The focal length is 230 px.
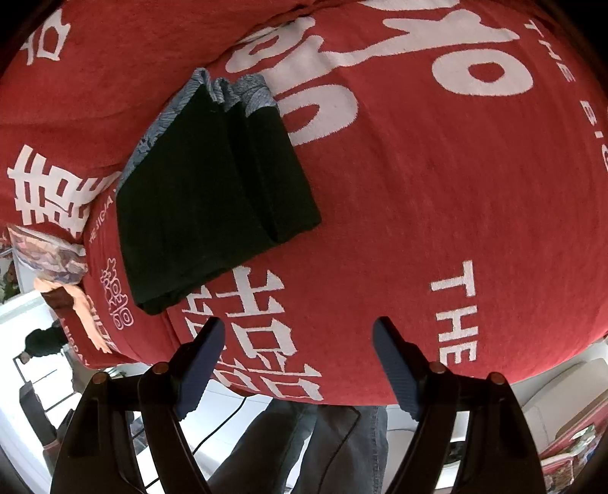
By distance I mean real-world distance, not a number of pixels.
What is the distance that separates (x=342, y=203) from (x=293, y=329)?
5.26 inches

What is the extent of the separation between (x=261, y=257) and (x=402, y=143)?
166 millimetres

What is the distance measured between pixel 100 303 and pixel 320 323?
707mm

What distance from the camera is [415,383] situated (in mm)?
65

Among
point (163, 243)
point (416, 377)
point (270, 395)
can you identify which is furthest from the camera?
point (270, 395)

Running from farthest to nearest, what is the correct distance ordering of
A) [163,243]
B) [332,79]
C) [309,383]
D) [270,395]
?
[270,395] > [309,383] > [163,243] > [332,79]

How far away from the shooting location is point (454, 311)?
0.16 m

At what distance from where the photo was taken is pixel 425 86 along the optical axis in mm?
134

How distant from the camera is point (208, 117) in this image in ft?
0.52

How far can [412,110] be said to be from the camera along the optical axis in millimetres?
144

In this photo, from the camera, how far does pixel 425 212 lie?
6.22 inches

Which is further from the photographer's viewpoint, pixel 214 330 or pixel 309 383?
pixel 309 383

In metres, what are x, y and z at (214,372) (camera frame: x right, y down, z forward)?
(-0.139, 0.187, 0.336)

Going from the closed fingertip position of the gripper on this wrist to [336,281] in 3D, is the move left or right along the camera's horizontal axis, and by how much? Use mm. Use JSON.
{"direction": "right", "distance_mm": 32}

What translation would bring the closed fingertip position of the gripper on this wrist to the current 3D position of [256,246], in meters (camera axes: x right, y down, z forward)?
(-0.031, -0.045, 0.037)

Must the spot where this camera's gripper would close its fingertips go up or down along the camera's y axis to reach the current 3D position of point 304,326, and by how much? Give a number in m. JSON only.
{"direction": "down", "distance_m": 0.031}

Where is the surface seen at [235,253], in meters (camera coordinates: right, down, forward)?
(-0.047, -0.004, 0.171)

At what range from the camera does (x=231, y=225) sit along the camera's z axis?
16.3 cm

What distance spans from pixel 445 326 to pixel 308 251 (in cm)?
14.2

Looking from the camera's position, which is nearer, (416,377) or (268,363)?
(416,377)

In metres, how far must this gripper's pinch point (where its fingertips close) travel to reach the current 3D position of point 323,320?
0.09

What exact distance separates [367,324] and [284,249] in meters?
0.10

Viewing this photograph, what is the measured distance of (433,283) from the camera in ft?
0.54

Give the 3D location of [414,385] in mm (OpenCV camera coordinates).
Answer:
(40, 44, 65)

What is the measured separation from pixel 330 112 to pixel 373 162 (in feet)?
0.20

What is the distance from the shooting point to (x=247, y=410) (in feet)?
3.69
